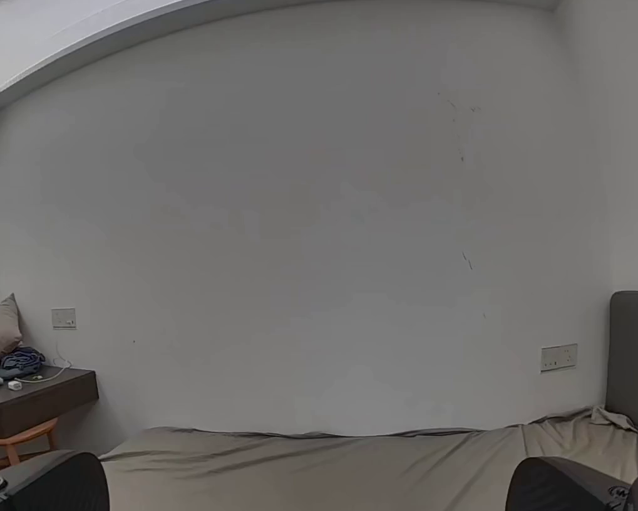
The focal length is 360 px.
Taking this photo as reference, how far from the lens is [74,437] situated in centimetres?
138.2

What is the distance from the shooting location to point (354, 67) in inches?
53.49

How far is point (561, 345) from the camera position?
1.18 m

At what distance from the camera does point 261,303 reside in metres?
1.33

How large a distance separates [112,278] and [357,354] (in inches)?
43.44

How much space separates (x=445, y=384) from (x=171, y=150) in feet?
4.80

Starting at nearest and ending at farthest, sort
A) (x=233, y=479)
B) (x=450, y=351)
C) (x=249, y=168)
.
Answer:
(x=233, y=479), (x=450, y=351), (x=249, y=168)

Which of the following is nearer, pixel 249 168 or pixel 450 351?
pixel 450 351

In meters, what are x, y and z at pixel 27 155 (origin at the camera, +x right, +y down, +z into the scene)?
(-1.655, -0.616, 1.545)

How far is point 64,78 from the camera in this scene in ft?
5.11

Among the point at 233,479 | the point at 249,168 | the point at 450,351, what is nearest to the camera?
the point at 233,479

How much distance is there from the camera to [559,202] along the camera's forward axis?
4.009 ft

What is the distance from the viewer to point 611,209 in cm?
116.7

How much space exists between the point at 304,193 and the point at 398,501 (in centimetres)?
108.1

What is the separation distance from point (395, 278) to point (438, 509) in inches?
31.06

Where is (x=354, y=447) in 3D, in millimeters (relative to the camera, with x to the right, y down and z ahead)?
(128, 676, 1136)

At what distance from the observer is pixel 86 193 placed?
4.795 feet

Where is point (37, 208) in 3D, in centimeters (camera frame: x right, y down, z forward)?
(-148.7, -28.4, 150.0)

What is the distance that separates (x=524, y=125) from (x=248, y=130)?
1.13 m

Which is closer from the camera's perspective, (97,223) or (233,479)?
(233,479)

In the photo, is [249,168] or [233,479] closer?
[233,479]

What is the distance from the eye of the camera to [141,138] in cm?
144.6

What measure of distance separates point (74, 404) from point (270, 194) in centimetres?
122.9
